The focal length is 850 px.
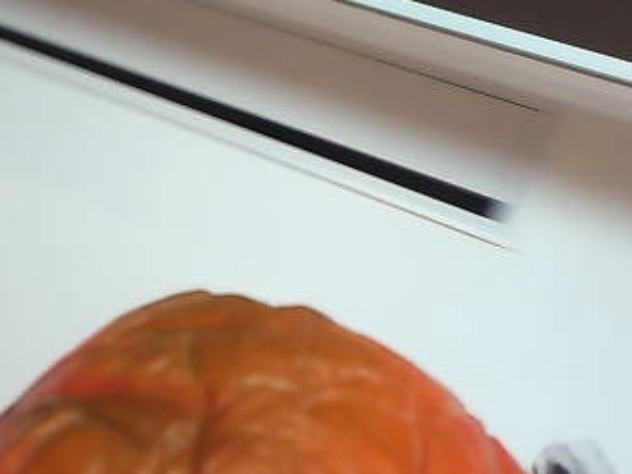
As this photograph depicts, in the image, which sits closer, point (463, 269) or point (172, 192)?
point (463, 269)

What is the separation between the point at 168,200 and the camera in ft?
1.39

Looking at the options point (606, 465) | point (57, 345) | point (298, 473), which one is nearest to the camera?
point (298, 473)

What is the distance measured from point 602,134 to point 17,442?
42.9 cm

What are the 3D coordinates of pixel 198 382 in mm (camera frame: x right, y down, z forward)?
(-12, 14, 87)

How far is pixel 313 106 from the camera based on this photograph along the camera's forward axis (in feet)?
1.56

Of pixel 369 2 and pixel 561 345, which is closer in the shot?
pixel 561 345

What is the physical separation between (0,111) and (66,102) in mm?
35

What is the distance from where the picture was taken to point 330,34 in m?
0.52

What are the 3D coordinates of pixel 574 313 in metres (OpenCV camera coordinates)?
(0.114, 0.033, 0.381)

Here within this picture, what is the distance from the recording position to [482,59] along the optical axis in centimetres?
50.7

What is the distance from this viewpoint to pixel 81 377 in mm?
90

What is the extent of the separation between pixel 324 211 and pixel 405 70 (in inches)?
4.95

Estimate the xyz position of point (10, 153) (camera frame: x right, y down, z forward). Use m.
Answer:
(-0.159, -0.044, 0.446)

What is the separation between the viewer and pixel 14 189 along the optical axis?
42.8 cm

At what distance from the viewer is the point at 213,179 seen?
1.428ft

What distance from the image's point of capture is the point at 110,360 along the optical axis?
92 mm

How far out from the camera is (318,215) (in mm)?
419

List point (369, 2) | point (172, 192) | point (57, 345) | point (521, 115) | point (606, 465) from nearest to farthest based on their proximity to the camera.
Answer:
point (606, 465) → point (57, 345) → point (172, 192) → point (521, 115) → point (369, 2)

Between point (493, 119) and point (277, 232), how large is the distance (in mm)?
145

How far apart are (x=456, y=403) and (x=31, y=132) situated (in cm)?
26.5

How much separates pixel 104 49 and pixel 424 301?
0.26 m

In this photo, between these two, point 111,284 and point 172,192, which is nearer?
point 111,284
